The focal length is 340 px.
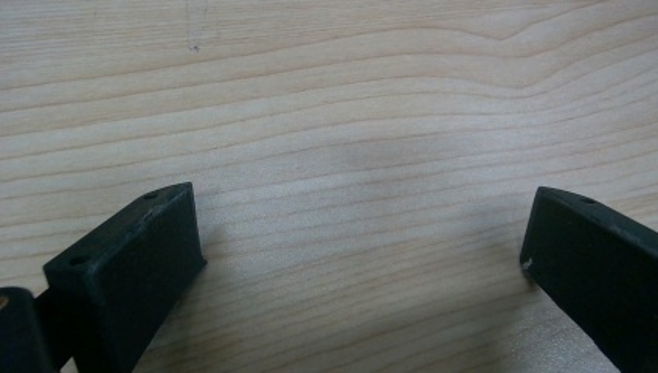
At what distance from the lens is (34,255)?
9.7 centimetres

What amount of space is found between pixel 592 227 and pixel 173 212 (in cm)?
8.8

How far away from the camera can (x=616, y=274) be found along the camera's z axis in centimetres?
6.4

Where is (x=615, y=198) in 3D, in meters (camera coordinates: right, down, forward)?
(0.090, 0.004, 0.106)

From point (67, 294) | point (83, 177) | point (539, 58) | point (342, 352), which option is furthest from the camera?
point (539, 58)

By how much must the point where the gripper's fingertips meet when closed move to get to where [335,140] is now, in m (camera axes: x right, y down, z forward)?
(-0.007, -0.023, 0.000)

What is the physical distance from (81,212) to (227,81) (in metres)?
0.064

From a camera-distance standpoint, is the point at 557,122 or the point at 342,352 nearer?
the point at 342,352

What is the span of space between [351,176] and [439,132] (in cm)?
3.5

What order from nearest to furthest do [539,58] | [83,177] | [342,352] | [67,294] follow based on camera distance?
[67,294]
[342,352]
[83,177]
[539,58]

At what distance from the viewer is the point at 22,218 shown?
10.1 centimetres

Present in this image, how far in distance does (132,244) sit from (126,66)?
9.5 cm

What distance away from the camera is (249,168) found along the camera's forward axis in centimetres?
10.9

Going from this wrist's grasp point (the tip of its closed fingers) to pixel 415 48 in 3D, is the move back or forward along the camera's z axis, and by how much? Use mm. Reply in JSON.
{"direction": "forward", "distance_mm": 18}

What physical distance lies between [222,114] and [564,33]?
139mm

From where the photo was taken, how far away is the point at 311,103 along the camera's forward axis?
0.393ft

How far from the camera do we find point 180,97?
0.121 metres

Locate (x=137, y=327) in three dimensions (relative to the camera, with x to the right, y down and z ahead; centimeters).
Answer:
(-3.7, 2.7, 6.4)

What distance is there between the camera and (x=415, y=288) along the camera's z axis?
9.4 centimetres

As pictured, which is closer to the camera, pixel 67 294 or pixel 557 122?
pixel 67 294

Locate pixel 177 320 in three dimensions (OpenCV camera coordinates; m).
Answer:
(-0.041, 0.036, 0.090)

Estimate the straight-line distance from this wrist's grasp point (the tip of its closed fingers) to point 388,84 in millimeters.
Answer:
48

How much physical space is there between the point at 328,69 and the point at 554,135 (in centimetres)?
8.3

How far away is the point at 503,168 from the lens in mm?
109

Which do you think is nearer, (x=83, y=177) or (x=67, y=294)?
(x=67, y=294)

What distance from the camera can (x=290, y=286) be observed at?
0.094 meters

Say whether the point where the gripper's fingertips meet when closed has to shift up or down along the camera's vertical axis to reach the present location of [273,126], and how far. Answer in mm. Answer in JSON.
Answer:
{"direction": "up", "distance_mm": 28}
